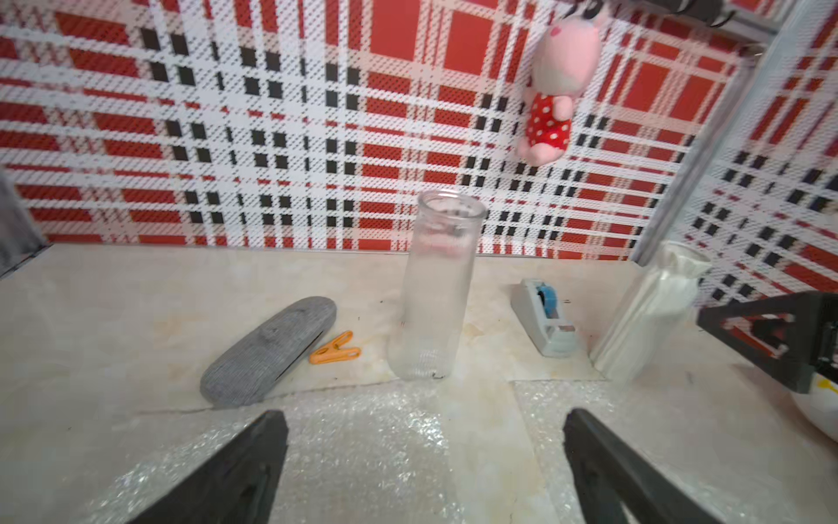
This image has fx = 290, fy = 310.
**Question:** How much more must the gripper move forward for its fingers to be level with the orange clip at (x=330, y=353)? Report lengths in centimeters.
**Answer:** Roughly 20.3 centimeters.

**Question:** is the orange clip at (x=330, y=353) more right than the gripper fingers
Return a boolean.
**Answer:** False

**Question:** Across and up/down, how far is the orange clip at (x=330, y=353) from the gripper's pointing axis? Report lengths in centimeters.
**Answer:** Left by 10.9 centimeters; down by 16.5 centimeters.

